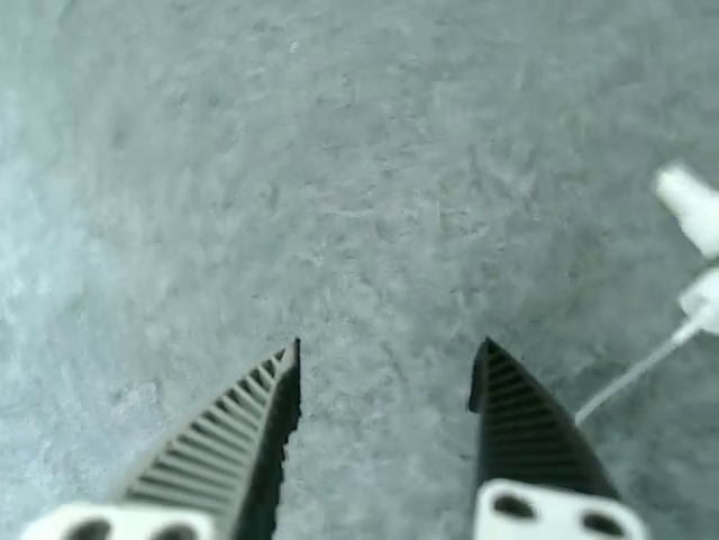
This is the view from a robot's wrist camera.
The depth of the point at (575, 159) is 22 centimeters.
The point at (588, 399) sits 20 centimeters from the camera.
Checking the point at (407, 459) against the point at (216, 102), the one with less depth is the point at (407, 459).
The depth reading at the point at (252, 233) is 25 centimeters.
